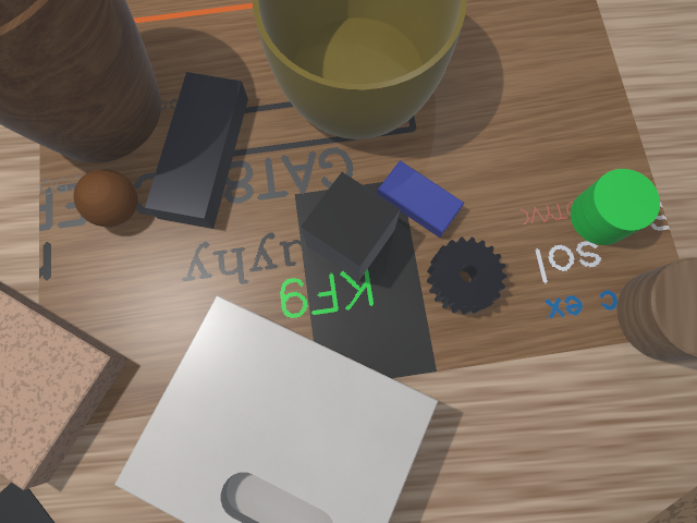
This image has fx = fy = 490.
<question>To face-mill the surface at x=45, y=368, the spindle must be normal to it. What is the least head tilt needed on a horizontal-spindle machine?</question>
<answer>90°</answer>
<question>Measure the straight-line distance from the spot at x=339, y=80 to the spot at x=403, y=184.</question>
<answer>0.077 meters</answer>
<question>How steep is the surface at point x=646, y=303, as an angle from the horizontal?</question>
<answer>89°</answer>
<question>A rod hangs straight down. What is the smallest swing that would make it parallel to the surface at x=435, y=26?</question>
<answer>10°</answer>
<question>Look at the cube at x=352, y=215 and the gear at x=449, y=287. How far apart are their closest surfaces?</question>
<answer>0.026 meters</answer>
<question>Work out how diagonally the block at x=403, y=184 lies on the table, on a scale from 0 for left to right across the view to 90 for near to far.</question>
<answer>36°</answer>
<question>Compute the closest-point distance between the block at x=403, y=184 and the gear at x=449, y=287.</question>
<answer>0.006 meters</answer>
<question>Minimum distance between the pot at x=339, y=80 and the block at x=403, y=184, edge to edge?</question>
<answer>0.018 meters</answer>
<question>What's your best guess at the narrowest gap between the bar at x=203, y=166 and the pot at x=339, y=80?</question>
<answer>0.020 meters</answer>
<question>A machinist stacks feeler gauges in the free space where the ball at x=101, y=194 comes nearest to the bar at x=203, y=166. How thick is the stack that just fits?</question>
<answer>0.008 meters</answer>
